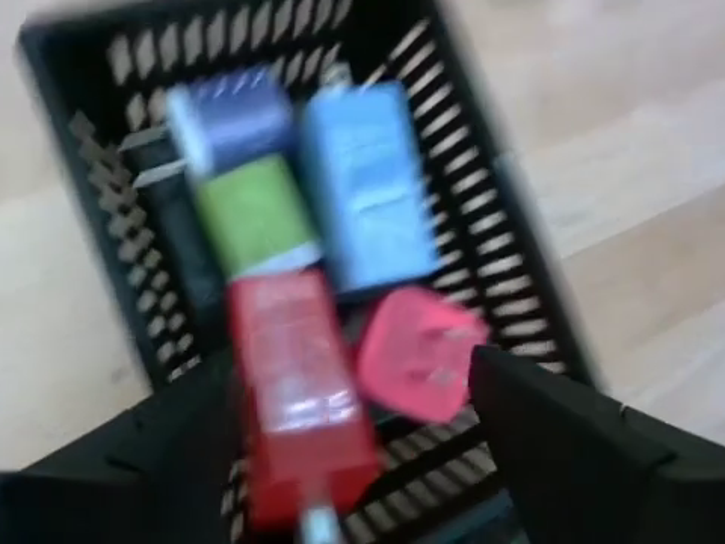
> If you edit the photo so the green block near (249, 201) and the blue block near (360, 156) trade places, would the blue block near (360, 156) then be on the right or left of the green block near (249, 201)?
left
> Which way, leftward or rightward in the camera's view, must the green block near (249, 201) be slid to knock into the blue block near (360, 156)?
rightward
